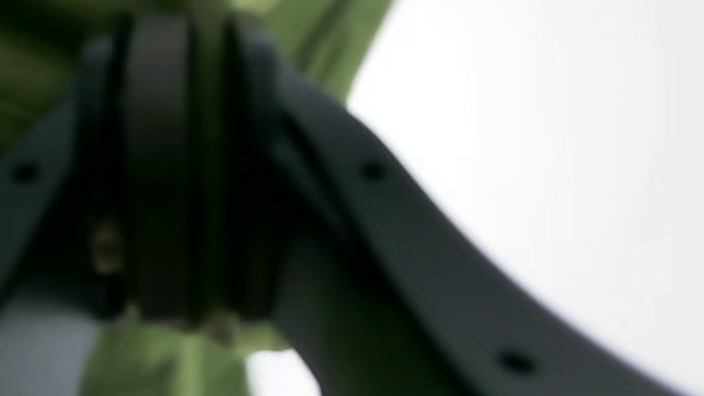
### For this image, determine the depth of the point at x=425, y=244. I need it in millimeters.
The depth is 76 mm.

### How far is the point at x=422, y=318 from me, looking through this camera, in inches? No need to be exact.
About 3 in.

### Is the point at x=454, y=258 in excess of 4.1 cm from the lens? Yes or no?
yes

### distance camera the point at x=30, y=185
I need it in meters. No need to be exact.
The depth is 0.08 m.

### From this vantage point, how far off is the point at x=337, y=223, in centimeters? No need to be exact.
Maybe 8 cm.

